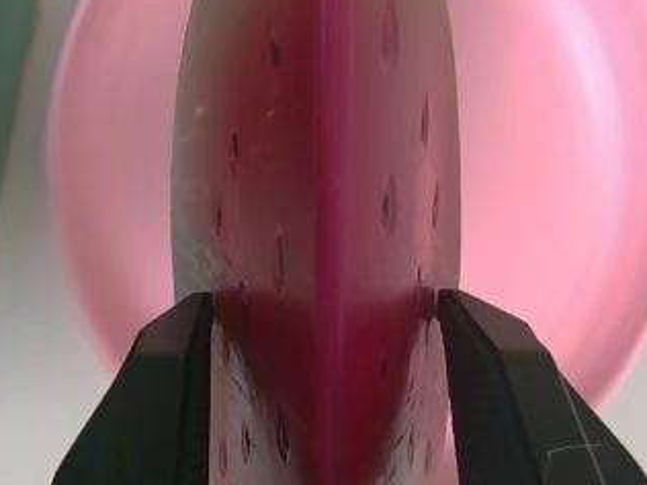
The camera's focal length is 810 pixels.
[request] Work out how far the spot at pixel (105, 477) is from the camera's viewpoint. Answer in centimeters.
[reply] 8 centimeters.
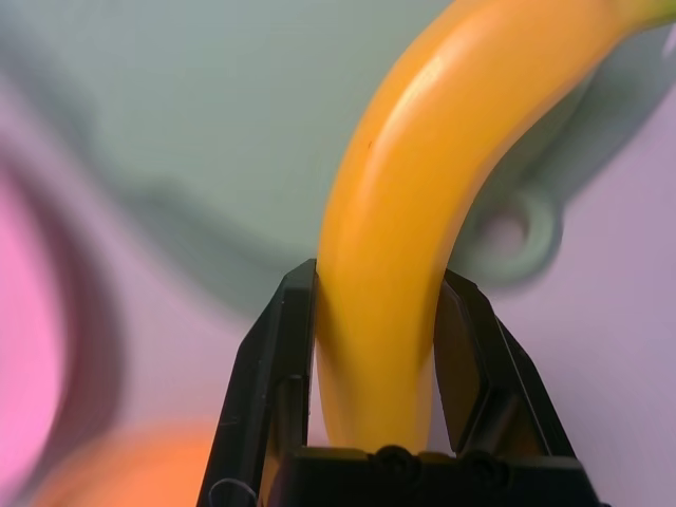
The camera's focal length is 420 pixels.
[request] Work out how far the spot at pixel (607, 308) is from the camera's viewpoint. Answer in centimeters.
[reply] 15 centimeters.
